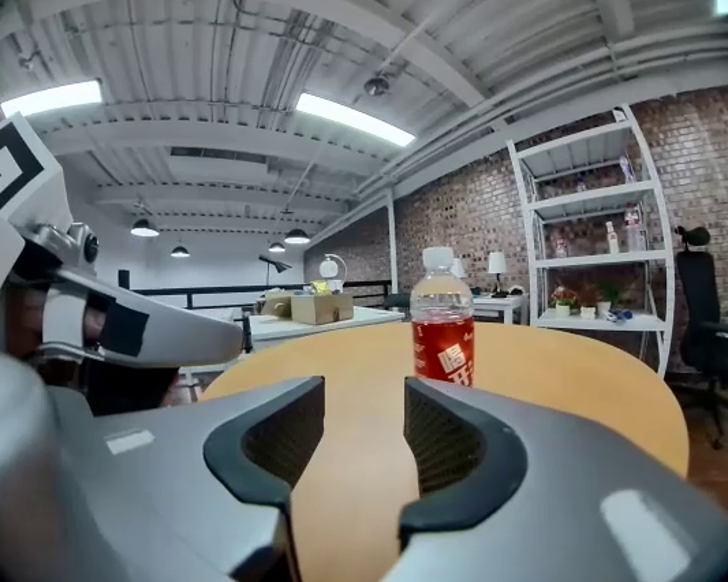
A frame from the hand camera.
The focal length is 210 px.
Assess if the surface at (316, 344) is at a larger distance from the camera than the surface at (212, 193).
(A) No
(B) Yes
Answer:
(A) No
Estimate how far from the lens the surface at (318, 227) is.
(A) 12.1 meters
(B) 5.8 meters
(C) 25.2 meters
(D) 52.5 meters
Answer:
(B) 5.8 meters
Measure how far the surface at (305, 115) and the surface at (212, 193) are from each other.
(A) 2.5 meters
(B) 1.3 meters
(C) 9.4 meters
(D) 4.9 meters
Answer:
(A) 2.5 meters
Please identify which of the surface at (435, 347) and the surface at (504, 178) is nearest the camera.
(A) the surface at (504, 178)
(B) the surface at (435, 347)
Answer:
(B) the surface at (435, 347)
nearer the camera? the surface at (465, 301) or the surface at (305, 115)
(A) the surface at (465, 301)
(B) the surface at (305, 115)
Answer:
(A) the surface at (465, 301)
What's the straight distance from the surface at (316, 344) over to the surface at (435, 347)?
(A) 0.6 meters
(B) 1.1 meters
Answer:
(A) 0.6 meters
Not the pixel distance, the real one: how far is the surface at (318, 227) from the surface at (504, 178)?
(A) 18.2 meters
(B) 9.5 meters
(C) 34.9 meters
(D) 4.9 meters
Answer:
(D) 4.9 meters
